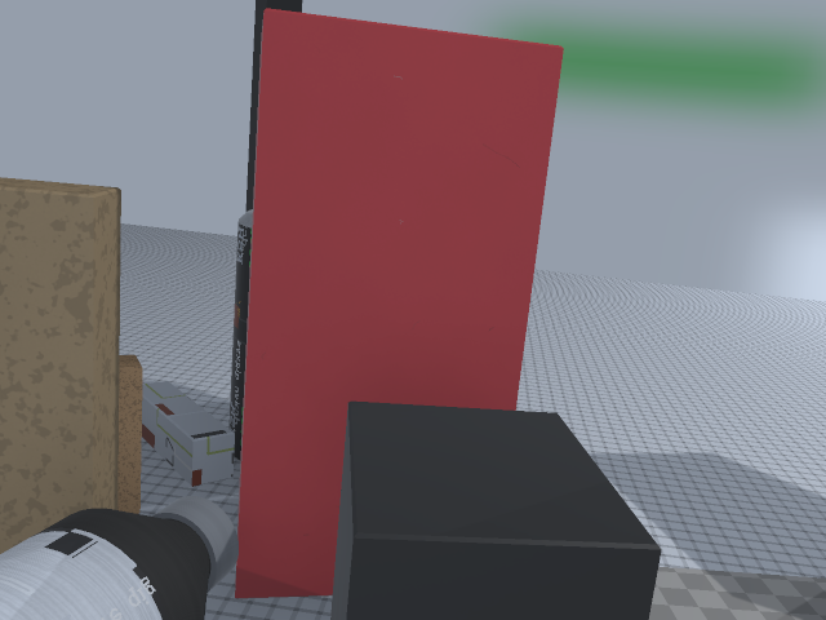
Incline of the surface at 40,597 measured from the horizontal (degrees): 19
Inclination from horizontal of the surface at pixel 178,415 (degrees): 1
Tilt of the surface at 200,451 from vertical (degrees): 0
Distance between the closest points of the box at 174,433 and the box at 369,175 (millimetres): 18
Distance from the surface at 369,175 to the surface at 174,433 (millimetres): 181
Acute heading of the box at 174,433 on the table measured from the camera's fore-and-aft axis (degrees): 40
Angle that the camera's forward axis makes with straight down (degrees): 77
